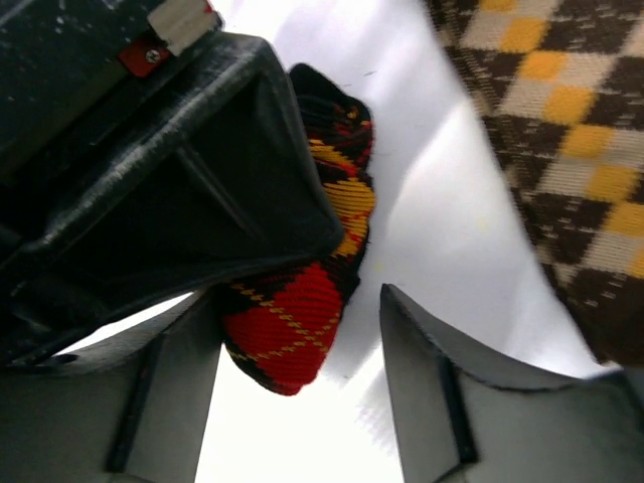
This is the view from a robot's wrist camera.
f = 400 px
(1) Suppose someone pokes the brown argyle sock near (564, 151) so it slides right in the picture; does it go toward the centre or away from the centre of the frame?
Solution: away from the centre
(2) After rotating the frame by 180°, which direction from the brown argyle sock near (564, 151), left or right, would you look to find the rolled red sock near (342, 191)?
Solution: right
